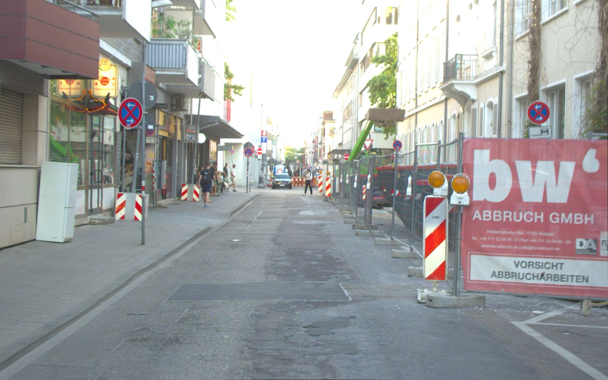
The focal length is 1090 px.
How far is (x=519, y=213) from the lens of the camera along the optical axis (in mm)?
12362

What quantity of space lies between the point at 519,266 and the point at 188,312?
150 inches

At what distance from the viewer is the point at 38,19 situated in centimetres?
1725

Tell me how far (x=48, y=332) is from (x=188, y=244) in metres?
12.1

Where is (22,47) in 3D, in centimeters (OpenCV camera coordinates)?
(-441, -217, 1713)

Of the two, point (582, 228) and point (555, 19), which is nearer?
point (582, 228)

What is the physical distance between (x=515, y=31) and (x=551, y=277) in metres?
23.9

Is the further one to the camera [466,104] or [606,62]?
[466,104]

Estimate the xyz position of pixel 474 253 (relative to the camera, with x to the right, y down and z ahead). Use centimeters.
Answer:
(202, 78, 1270)

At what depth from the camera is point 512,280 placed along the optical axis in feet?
40.7

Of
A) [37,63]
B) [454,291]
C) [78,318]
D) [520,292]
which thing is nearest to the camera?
[78,318]

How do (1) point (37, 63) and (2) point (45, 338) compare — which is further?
(1) point (37, 63)

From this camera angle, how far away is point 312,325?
11.4m

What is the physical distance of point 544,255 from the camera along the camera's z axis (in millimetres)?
12279

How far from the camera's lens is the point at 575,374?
8.83 m

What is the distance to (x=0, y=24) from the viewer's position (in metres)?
16.9

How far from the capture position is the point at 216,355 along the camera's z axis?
360 inches

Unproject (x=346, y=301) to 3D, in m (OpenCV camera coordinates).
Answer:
(0.56, 1.43, 13.55)

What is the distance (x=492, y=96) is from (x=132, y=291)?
26.2 m

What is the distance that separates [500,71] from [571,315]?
25.6m

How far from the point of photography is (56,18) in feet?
58.8

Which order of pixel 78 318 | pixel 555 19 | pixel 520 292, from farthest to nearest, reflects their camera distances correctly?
pixel 555 19 → pixel 520 292 → pixel 78 318

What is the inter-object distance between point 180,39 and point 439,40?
74.3ft
